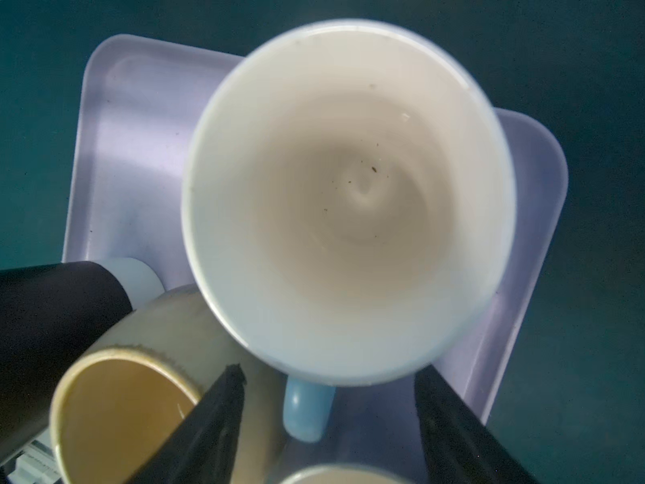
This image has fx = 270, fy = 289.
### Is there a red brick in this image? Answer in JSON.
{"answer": false}

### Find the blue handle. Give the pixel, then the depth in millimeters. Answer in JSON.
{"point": [307, 412], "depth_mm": 90}

